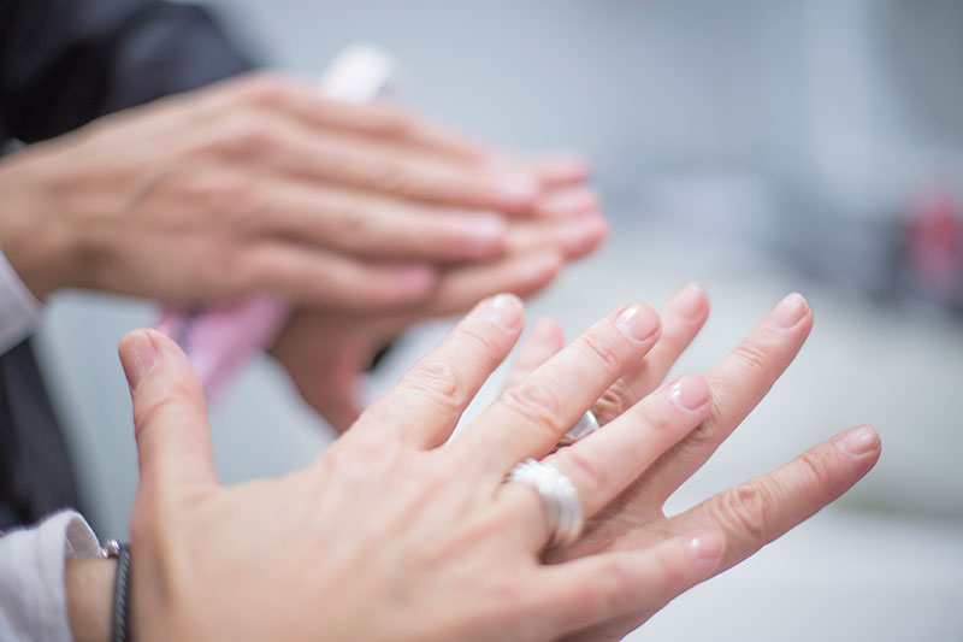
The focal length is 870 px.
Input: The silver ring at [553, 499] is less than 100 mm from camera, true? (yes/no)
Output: No.
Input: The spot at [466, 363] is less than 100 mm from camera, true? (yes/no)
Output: No.
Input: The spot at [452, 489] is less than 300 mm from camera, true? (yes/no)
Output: Yes.
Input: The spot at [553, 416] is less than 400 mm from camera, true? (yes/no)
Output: Yes.
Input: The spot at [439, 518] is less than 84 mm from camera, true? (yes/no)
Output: No.
